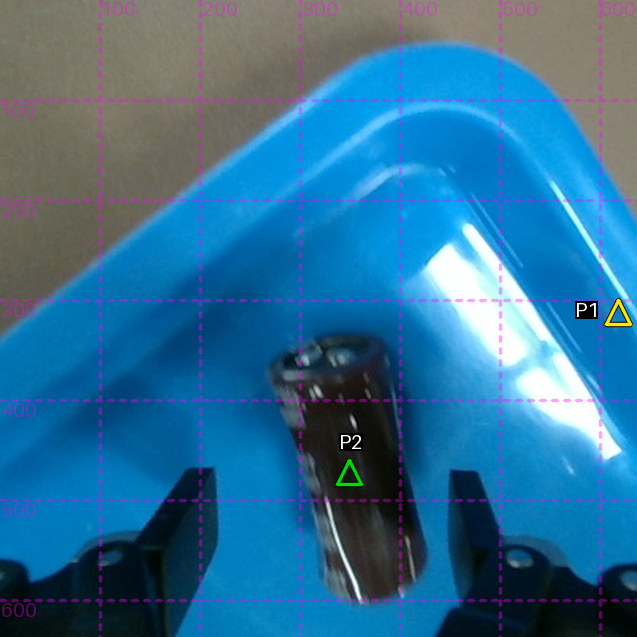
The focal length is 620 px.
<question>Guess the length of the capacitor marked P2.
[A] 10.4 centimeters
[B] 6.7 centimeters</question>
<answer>[B]</answer>
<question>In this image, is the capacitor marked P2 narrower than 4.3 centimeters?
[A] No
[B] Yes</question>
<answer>[B]</answer>
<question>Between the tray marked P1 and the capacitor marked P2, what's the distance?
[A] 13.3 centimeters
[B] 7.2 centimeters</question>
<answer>[B]</answer>
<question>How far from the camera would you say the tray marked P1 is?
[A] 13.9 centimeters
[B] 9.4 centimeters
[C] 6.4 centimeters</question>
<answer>[A]</answer>
